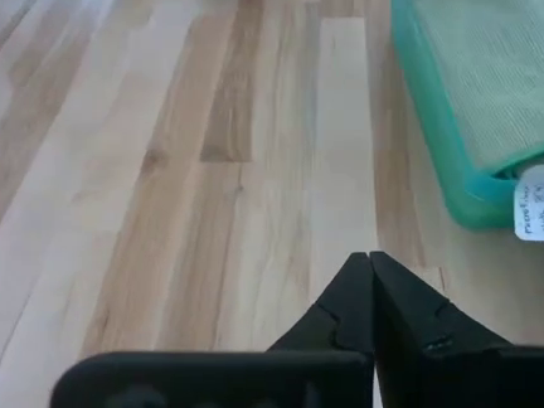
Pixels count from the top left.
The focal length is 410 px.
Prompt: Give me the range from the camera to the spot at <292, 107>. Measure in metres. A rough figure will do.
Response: 0.34

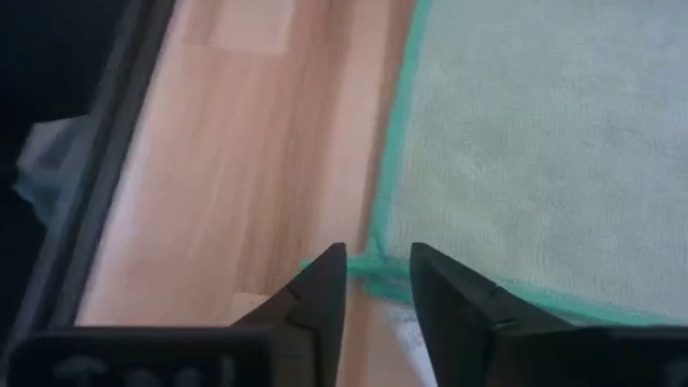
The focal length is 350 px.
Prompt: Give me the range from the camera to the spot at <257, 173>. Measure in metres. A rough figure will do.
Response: 0.14

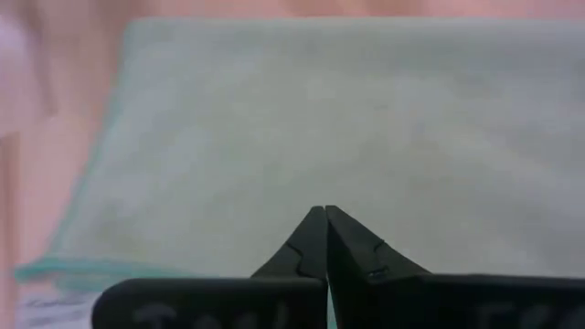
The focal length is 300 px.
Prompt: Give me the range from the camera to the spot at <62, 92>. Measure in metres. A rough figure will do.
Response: 0.21

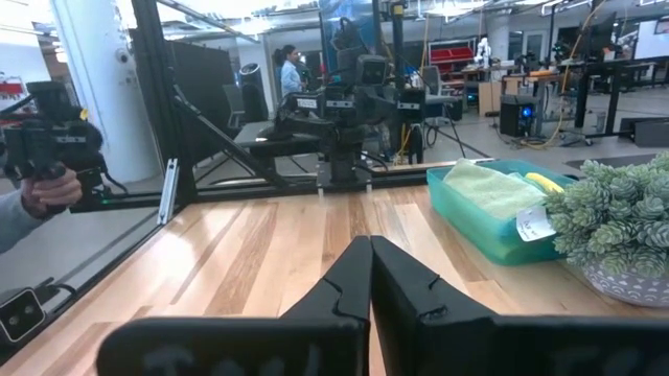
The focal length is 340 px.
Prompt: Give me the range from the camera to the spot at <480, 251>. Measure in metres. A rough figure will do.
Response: 0.47

